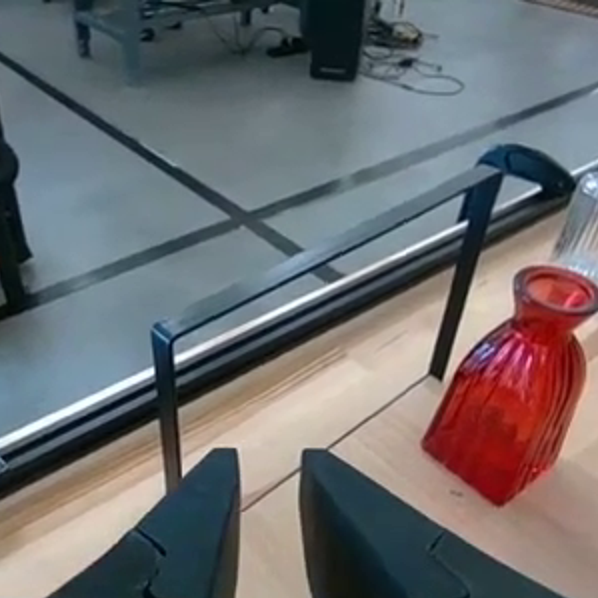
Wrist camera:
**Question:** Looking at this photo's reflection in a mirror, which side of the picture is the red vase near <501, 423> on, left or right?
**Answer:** left

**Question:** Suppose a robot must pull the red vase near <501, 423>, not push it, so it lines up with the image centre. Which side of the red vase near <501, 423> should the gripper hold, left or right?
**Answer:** left

